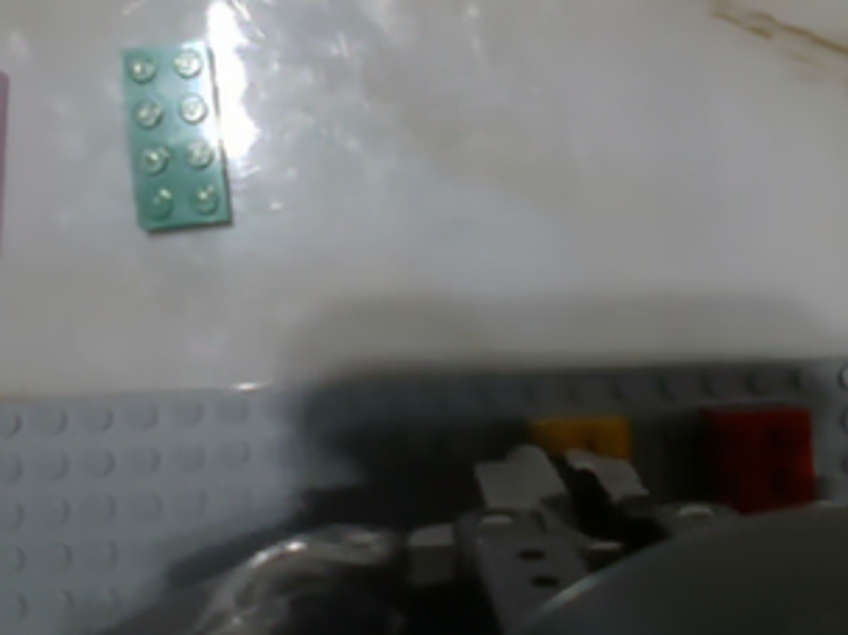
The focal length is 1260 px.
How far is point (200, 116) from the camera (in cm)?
22.0
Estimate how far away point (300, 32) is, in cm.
23.0
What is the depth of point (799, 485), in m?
0.22
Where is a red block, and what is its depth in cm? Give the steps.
Position in the image: (757, 437)
Edge pixels: (709, 462), (810, 455)
Apparent size = √((810 - 709)² + (462 - 455)²) = 101 px
Real size ≈ 1.7 cm
Distance from the camera = focal length · real size / apparent size = 1260 · 1.7 / 101 = 21.2 cm
